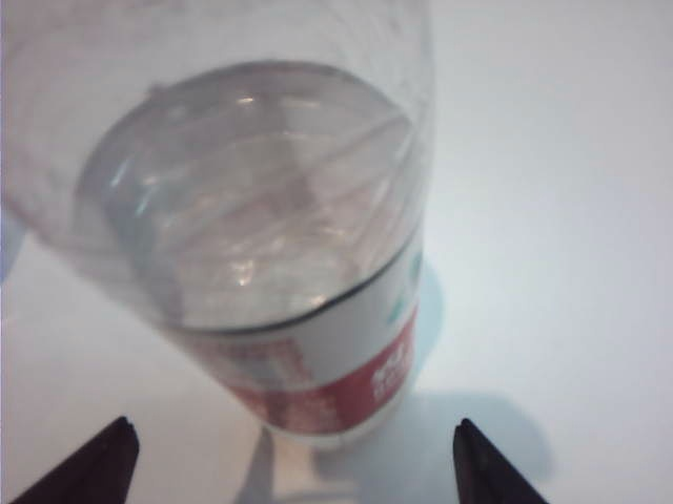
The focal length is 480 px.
The point at (128, 400) lies at roughly 19.8 centimeters from the camera.
In this image, the depth of the point at (139, 347) is roughly 21.0 centimeters.
Of the point at (111, 181) and the point at (556, 441), the one in front from the camera's view is the point at (556, 441).
The point at (147, 402) lies at roughly 19.7 centimeters from the camera.
The picture puts the point at (231, 265) at a depth of 22.5 centimeters.
The distance between the lens and the point at (270, 185) is 24.4 centimeters.
A straight line from the point at (111, 181) to the point at (556, 441) would be 23.7 centimeters long.
The vector from the point at (147, 402) to the point at (231, 265) has a length of 6.8 centimeters.
